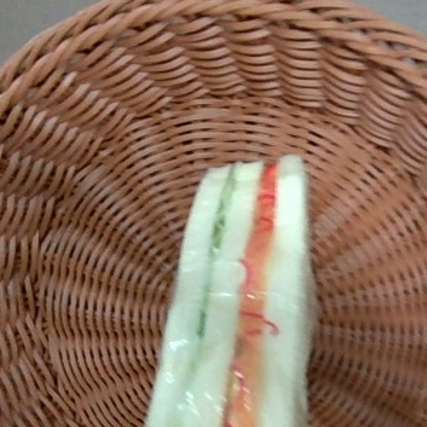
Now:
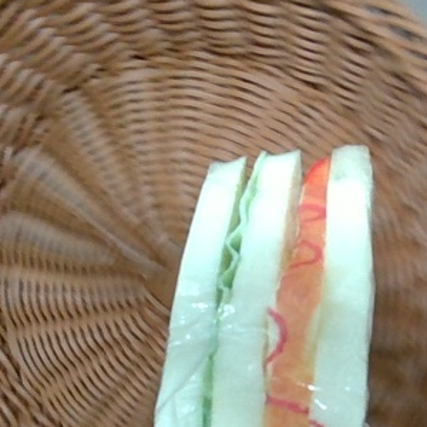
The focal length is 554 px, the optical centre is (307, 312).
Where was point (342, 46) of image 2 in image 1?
[419, 124]
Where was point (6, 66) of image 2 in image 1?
[87, 94]
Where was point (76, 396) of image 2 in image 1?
[111, 409]
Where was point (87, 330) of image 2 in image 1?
[130, 349]
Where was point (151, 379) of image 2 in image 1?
hidden
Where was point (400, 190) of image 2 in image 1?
out of view
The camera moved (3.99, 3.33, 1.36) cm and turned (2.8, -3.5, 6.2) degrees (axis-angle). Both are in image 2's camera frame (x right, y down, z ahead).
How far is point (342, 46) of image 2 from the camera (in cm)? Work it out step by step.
Same point in image 1: (419, 124)
Lens distortion: small
With the camera's turn undone = (419, 124) rotated by (-2.8, 3.5, -6.2) degrees = (433, 139)
Disparity in y = 139 − 46 = 93 px
Pixels from centre = 139 − 312 = -173 px
Depth = (focal length × move down − pixels from centre × move ahead) ÷ disparity = (554 × 3.33 − (-173) × 1.36) ÷ 93 = (1844.82 − (-235.28)) ÷ 93 = 2080.1 ÷ 93 = 22.4 cm
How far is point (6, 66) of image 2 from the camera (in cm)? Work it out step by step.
Same point in image 1: (87, 94)
Lens distortion: small
With the camera's turn undone = (87, 94) rotated by (-2.8, 3.5, -6.2) degrees = (109, 151)
Disparity in x = 109 − 6 = 103 px
Pixels from centre = 109 − 307 = -198 px
Depth = (focal length × move right − pixels from centre × move ahead) ÷ disparity = (554 × 3.99 − (-198) × 1.36) ÷ 103 = (2210.46 − (-269.28)) ÷ 103 = 2479.74 ÷ 103 = 24.1 cm
